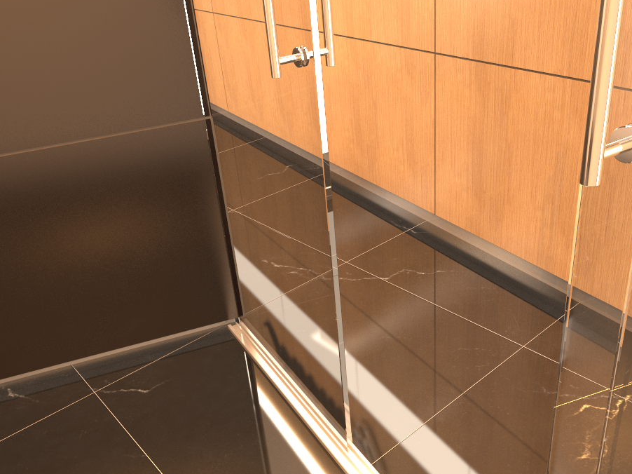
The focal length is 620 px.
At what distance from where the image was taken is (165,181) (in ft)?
7.59

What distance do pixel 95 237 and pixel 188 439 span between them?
0.82 m

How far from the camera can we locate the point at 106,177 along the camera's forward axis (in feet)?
7.32

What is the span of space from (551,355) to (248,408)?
115 centimetres

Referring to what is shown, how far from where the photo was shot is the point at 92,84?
82.2 inches

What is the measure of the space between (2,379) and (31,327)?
1.00ft

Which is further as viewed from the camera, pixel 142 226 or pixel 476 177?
pixel 476 177

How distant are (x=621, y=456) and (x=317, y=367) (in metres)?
1.17

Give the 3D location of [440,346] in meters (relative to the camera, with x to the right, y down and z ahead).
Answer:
(0.49, 0.43, 2.46)

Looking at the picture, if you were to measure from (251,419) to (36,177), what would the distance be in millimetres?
1135

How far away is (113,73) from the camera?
82.6 inches

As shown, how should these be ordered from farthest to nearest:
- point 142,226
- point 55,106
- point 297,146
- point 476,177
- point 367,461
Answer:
1. point 476,177
2. point 142,226
3. point 55,106
4. point 367,461
5. point 297,146

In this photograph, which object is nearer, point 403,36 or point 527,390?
point 527,390

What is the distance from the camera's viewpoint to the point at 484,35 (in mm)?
2595

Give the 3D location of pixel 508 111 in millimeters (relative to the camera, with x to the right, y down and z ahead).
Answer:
(800, -521, 2606)

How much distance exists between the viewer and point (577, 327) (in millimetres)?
962

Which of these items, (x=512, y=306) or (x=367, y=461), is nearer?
(x=367, y=461)

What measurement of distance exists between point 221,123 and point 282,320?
712mm

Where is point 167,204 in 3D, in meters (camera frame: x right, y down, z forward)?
(-0.57, -0.12, 2.35)

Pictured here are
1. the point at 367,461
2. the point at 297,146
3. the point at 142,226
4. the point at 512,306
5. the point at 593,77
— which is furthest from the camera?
the point at 512,306

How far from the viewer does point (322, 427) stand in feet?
6.89

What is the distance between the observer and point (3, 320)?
7.61ft

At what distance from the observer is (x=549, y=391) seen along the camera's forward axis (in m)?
2.18
